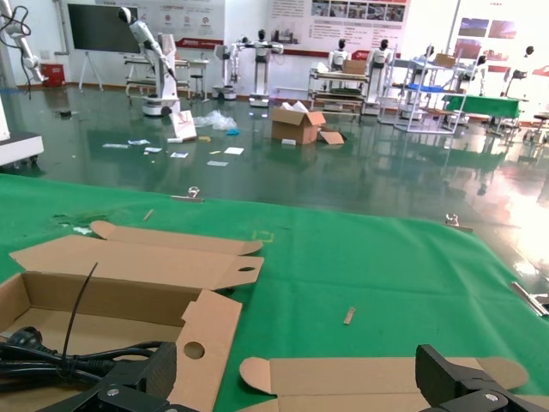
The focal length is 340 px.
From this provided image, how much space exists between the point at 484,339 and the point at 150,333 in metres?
0.415

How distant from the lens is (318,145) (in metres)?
4.063

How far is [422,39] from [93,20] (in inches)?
199.30

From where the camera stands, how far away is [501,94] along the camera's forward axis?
4.932m

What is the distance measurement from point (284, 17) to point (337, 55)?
40.53 inches

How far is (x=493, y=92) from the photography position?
16.363 feet

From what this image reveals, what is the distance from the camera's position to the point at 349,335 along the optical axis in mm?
419

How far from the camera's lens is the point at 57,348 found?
361 millimetres

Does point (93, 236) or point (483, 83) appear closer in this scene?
point (93, 236)

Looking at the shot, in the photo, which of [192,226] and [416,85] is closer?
[192,226]

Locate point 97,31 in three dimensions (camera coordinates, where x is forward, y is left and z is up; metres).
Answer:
(5.227, 2.815, 2.783)

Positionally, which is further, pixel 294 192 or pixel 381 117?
pixel 381 117

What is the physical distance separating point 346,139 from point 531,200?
210.3cm

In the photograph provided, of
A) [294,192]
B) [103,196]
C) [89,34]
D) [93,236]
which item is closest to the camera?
[93,236]

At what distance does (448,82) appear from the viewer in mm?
4691

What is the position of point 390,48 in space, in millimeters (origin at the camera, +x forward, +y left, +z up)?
(5160, -1769, 2471)

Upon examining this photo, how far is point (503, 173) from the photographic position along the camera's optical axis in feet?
11.614

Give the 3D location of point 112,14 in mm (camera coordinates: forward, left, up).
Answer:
(5067, 2494, 2960)

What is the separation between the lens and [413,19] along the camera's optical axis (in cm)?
499.4

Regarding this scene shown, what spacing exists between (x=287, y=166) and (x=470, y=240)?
9.006 ft

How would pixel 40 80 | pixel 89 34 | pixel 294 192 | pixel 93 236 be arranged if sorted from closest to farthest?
1. pixel 93 236
2. pixel 294 192
3. pixel 40 80
4. pixel 89 34

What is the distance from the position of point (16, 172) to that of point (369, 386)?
10.644 ft

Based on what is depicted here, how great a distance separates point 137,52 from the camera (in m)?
5.255
